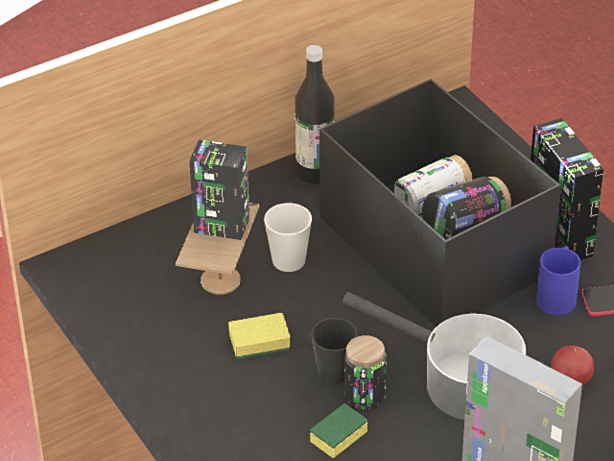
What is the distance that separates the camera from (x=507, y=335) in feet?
11.236

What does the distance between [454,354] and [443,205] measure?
0.268 meters

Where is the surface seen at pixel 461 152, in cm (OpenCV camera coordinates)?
(29.6, -14.9, 372.6)

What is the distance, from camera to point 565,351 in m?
3.398

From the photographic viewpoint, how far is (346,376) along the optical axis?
132.11 inches

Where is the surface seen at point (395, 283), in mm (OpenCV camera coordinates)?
(164, 98, 3605)

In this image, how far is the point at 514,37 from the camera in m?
5.714

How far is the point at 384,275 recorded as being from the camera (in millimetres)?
3630

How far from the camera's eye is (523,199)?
11.835ft

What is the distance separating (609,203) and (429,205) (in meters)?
1.757

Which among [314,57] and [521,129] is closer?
[314,57]

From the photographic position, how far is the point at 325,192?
3698 millimetres

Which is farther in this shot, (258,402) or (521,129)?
(521,129)

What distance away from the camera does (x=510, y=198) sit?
3.643 m

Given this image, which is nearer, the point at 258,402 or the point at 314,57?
the point at 258,402

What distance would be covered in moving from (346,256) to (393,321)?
11.99 inches

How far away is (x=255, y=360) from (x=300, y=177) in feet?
1.632
